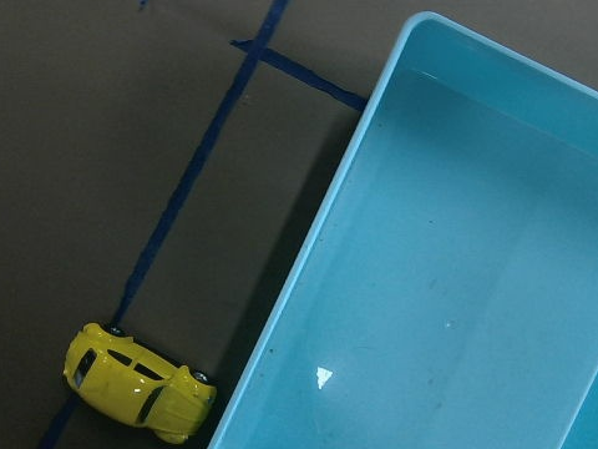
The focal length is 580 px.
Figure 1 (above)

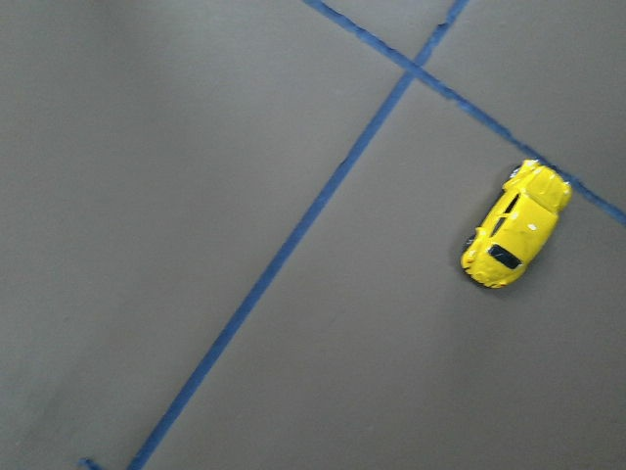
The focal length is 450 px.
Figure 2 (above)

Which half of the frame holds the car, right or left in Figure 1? Left.
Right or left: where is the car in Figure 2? Right.
